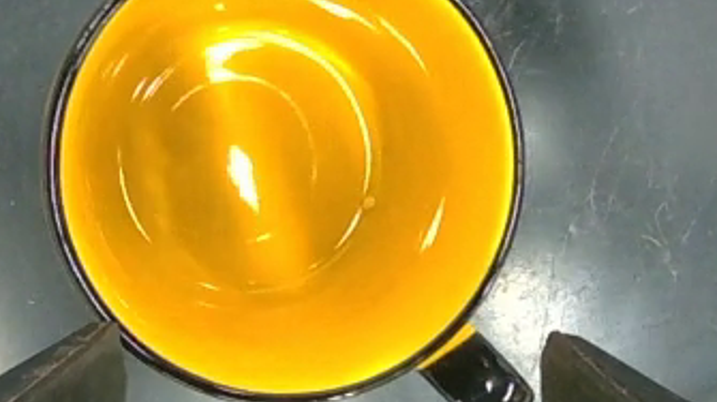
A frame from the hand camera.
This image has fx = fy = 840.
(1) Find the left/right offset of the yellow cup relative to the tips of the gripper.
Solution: 0.5 inches to the left
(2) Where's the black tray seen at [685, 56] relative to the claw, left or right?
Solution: Right
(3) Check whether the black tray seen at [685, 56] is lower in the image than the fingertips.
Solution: No
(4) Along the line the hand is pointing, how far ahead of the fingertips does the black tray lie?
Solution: 5.1 inches
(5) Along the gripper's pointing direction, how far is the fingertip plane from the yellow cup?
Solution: 2.6 inches
